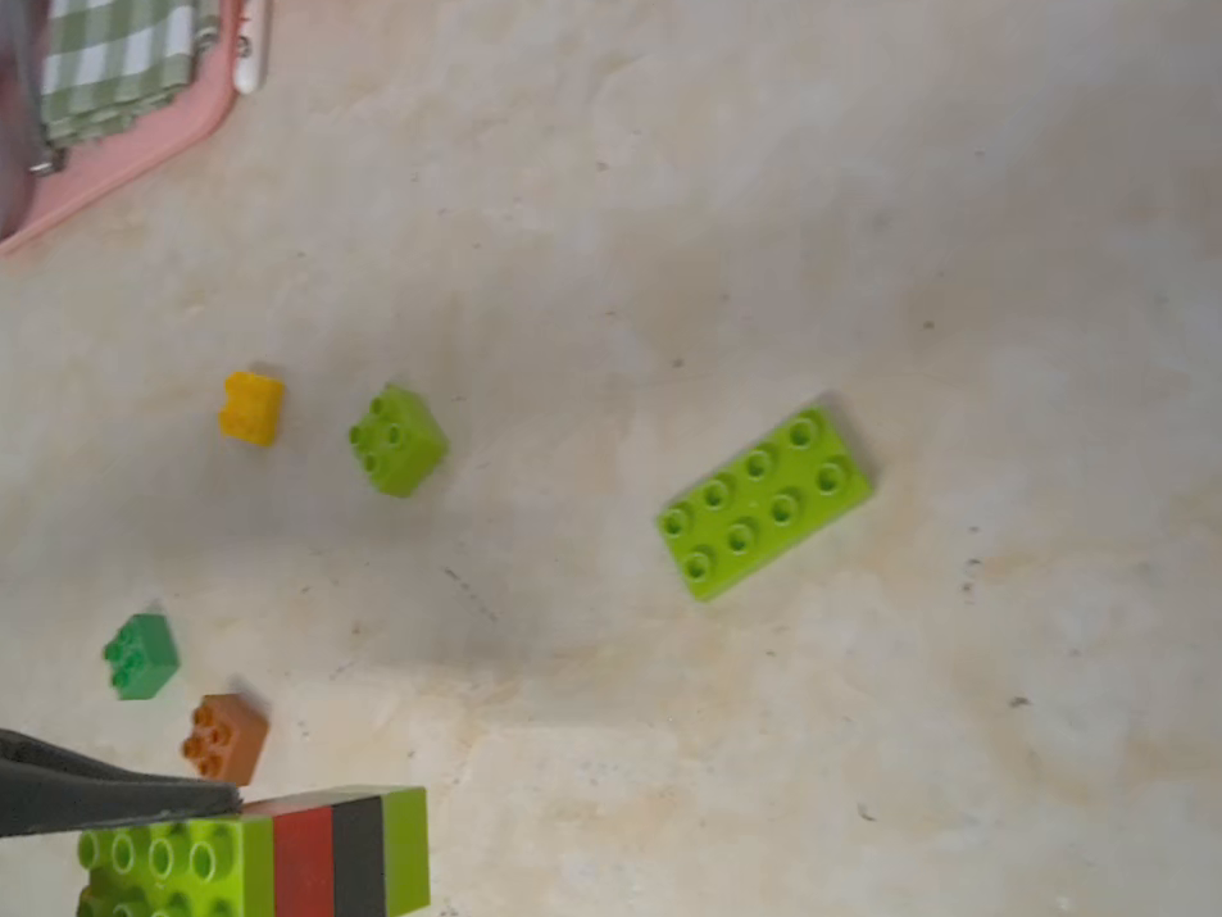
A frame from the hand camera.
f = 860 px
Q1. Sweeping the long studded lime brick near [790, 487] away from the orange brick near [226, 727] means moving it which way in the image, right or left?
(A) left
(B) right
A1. B

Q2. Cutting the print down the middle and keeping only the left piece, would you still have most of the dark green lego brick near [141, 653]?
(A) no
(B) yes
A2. B

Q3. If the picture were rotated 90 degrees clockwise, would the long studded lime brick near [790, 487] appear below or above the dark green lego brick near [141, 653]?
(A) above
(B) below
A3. B

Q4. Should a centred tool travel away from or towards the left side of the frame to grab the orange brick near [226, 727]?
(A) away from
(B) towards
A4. B

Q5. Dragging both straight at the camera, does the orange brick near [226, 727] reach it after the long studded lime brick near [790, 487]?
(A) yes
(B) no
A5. A

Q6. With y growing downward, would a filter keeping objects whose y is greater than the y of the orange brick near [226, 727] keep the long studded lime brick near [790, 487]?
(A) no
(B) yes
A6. A

